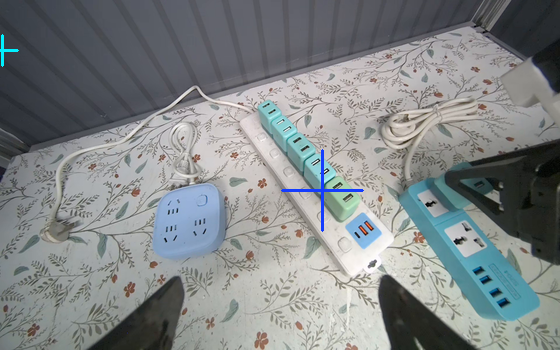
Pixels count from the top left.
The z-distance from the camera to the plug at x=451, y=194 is 24.1 centimetres.
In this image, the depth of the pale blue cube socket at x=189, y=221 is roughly 28.6 centimetres.
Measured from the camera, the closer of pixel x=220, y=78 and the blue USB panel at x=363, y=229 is the blue USB panel at x=363, y=229.
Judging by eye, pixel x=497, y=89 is 38.9 centimetres from the camera.
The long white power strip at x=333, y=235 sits 25.8 centimetres from the camera.
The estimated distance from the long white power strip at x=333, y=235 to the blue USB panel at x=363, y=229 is 4.1 centimetres.
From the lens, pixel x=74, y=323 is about 26.4 centimetres away.
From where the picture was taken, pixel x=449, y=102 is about 36.1 centimetres away.
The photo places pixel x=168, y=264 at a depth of 29.0 centimetres.
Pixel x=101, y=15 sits 33.1 centimetres from the camera.
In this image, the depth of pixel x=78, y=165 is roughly 39.6 centimetres.
